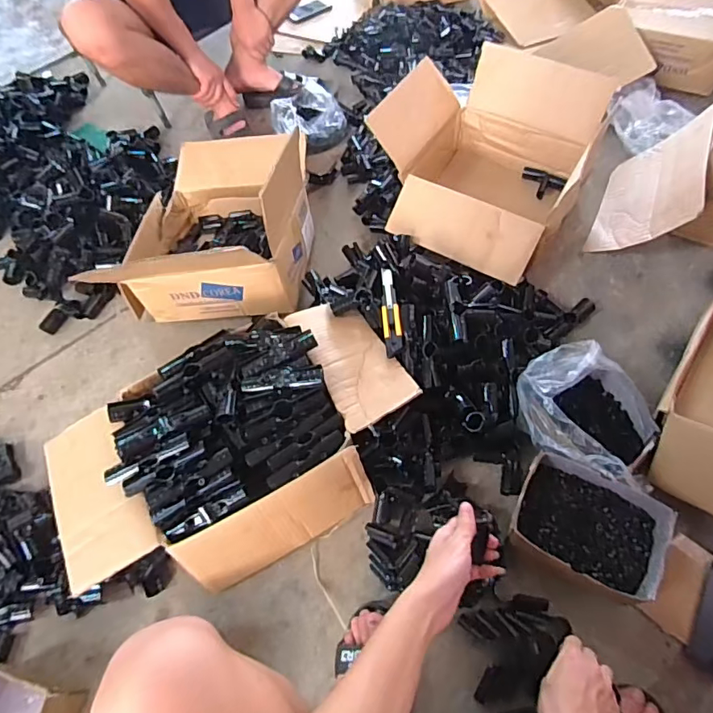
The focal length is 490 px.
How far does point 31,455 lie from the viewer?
3.246 feet

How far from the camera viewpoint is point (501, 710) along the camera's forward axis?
680 millimetres

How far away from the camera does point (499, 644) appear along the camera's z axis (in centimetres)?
71.3

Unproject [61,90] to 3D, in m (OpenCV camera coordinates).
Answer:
(-0.912, -0.829, 1.575)

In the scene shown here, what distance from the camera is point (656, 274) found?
3.435ft

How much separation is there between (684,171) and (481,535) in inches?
34.77

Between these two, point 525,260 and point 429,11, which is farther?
point 429,11

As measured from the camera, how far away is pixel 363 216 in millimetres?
1202

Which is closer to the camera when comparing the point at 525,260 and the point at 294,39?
the point at 525,260

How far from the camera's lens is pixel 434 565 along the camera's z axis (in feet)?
1.755

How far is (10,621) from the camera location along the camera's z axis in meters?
0.830

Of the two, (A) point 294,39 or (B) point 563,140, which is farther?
(A) point 294,39

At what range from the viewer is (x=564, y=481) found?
780 mm

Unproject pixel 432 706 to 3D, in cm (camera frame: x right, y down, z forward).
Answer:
(10.9, 49.3, 70.8)

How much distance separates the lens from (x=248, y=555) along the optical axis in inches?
31.33

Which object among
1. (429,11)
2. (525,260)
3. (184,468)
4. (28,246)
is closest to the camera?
(184,468)

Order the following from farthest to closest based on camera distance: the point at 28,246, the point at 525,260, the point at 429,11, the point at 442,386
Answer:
the point at 429,11, the point at 28,246, the point at 525,260, the point at 442,386

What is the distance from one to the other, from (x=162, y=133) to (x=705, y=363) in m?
1.534

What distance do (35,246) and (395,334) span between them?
2.899ft

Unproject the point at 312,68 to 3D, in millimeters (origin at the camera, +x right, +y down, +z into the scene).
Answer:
(-140, -934, 1585)

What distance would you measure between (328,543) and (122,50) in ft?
3.641

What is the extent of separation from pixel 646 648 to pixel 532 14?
1.839 meters

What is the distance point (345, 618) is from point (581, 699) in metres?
0.355
